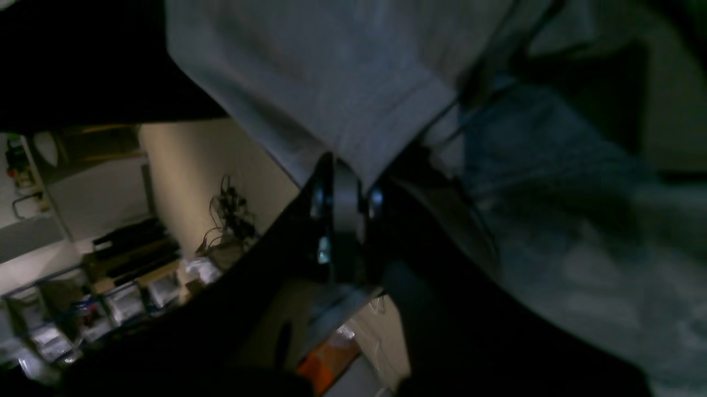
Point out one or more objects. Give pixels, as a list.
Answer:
- T-shirt (342, 71)

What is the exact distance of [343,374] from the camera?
1.83m
